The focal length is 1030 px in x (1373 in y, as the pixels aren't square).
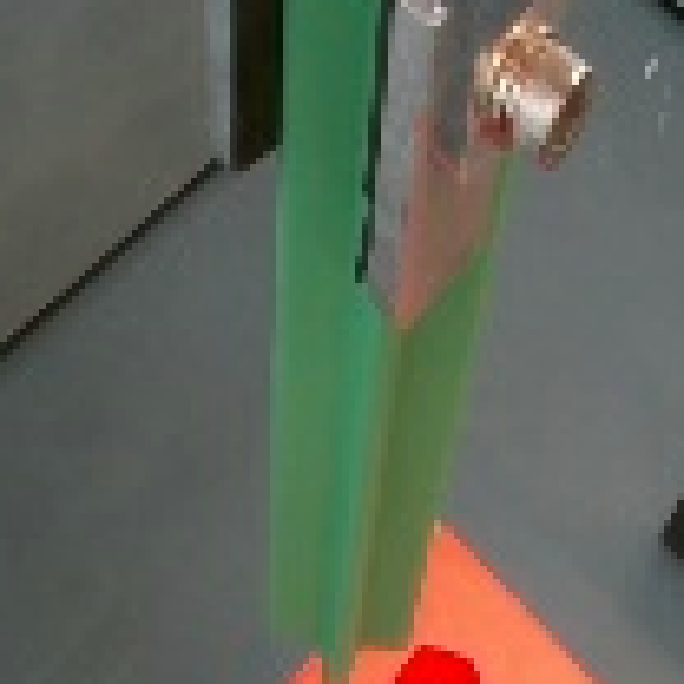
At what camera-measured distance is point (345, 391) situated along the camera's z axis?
0.187m

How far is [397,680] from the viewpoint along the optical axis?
0.367m

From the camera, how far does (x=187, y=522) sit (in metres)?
0.426

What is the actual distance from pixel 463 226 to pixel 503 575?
30.0cm

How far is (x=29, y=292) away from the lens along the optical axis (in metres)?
0.454

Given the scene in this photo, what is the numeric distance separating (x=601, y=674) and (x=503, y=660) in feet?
0.246

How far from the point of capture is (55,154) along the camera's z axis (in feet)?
1.497

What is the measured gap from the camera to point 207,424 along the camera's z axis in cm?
44.9

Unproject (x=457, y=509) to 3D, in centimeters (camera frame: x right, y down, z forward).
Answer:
(4.8, 5.4, 44.4)

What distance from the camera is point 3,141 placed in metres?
0.439

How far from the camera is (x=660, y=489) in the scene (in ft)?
1.513

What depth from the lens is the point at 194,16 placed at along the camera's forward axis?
1.634 ft

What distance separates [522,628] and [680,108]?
0.298 metres

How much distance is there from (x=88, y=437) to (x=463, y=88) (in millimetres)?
344

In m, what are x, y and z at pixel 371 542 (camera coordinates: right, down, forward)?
(0.006, 0.032, 0.216)

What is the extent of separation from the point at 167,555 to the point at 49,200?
0.134m

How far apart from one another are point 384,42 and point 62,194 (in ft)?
1.173

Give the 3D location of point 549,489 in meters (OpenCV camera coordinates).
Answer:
(0.089, 0.049, 0.454)
